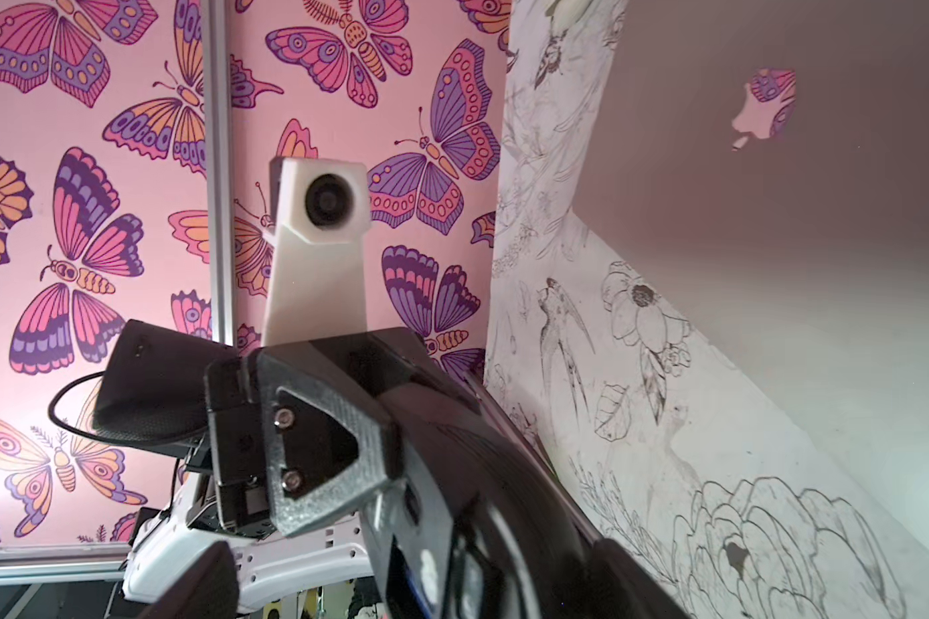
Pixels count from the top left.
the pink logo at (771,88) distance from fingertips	267 mm
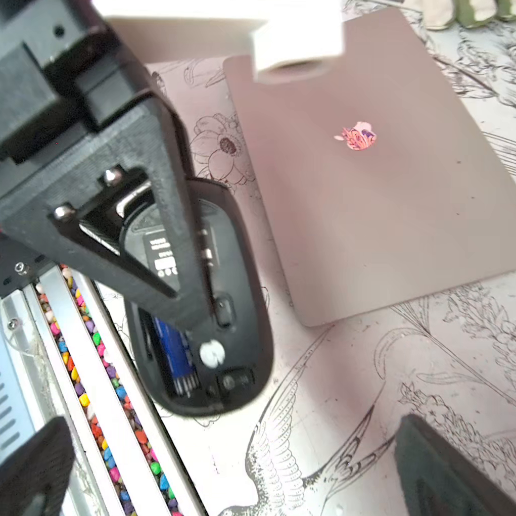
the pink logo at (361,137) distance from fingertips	323 mm
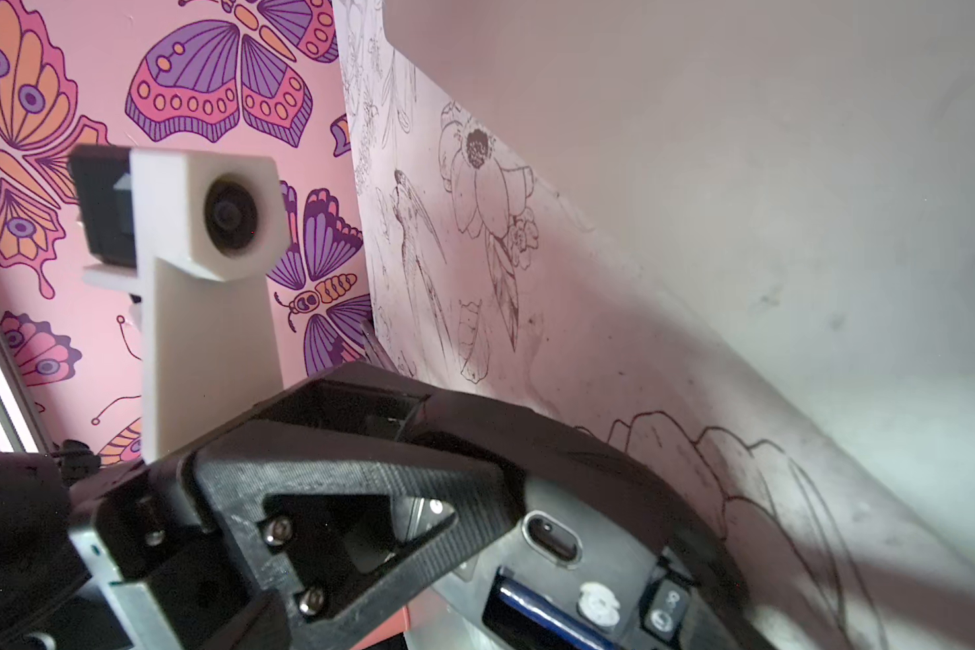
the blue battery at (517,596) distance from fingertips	22 mm
